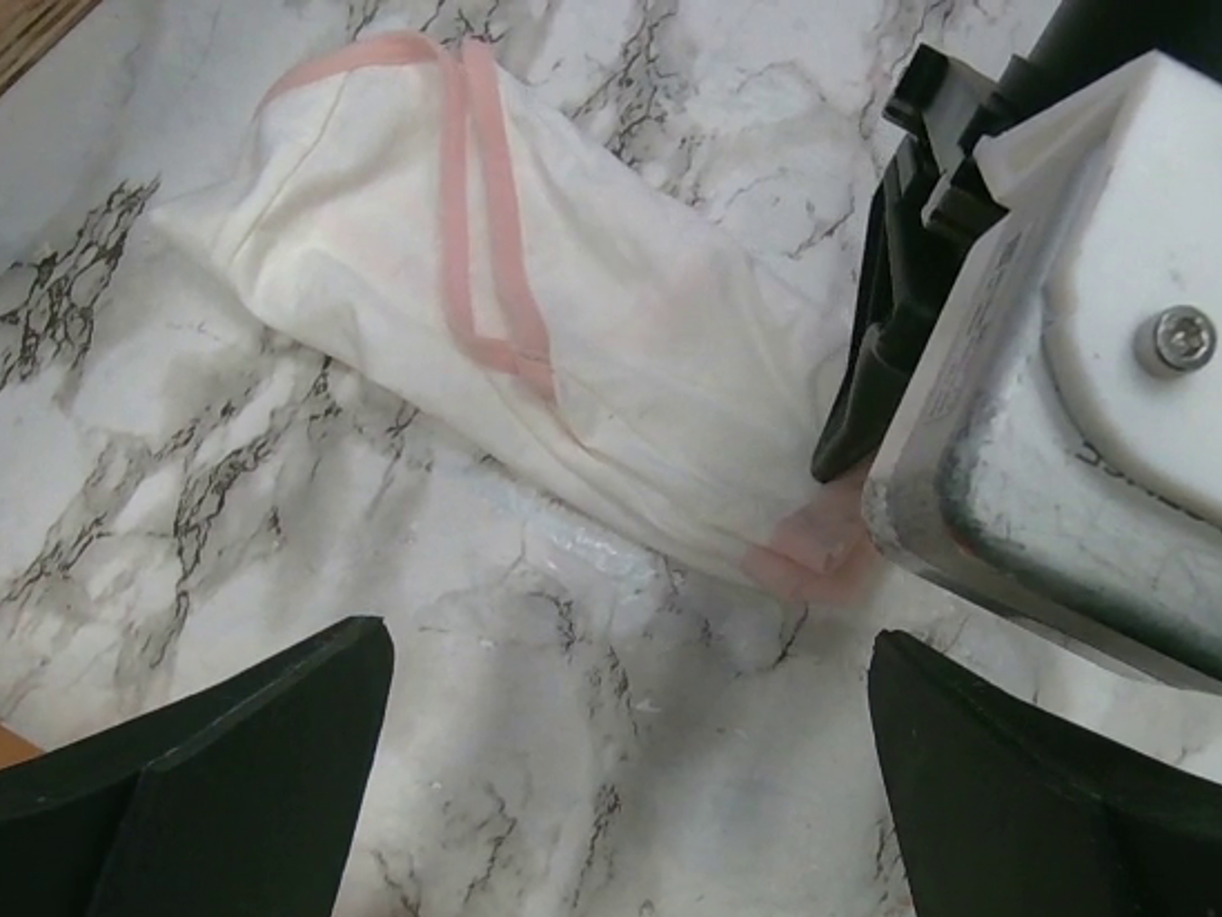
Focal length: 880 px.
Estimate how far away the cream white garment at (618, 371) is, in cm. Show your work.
Actual size ≈ 21.3 cm
Opposite edges: (265, 100), (864, 559)
Size in pixels = √((864 − 265)² + (559 − 100)²) = 755 px
Distance from the camera = focal length × actual size / size in pixels = 880 × 21.3 / 755 = 24.8 cm
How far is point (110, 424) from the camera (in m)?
0.24
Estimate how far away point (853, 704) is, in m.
0.24
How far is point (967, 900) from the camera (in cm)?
10.1
